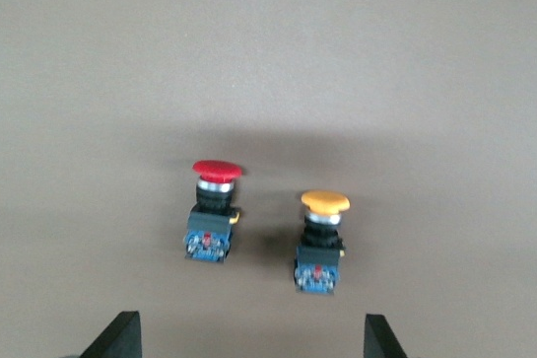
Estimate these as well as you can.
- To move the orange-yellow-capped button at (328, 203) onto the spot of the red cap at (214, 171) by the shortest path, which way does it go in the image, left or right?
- Left.
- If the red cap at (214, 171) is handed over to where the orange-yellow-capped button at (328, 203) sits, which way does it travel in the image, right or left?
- Right.
